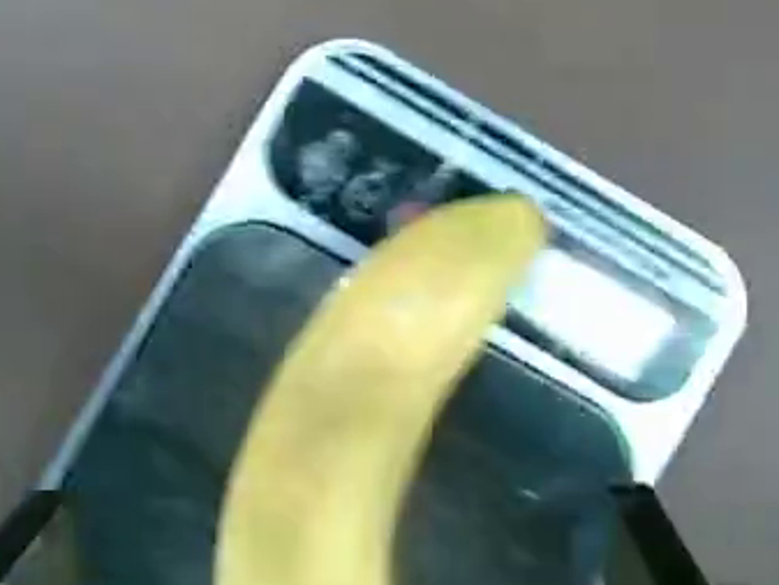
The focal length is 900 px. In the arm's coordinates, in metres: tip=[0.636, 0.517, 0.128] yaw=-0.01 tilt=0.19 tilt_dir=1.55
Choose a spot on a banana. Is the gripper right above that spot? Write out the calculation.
Banana: at (350, 477)
Spot straight below the gripper: (363, 427)
Offset right in the image: about -0.003 m
Offset up in the image: about -0.012 m
Image right, in the arm's axes = (cos(yaw), sin(yaw)) = (cos(-0.01), sin(-0.01)) = (1.000, -0.010)
Image up, in the arm's axes = (-sin(yaw), cos(yaw)) = (0.010, 1.000)
Move = offset right * image right + offset up * image up = -0.003 * (1.000, -0.010) + (-0.012) * (0.010, 1.000) = (-0.003, -0.012) m
Goal = tip + move = (0.636, 0.517) + (-0.003, -0.012) = (0.633, 0.505) m
Distance to move = sqrt((-0.003)^2 + (-0.012)^2) = 0.012 m
Lined up (within 0.02 m)? 0.012 < 0.02, so yes
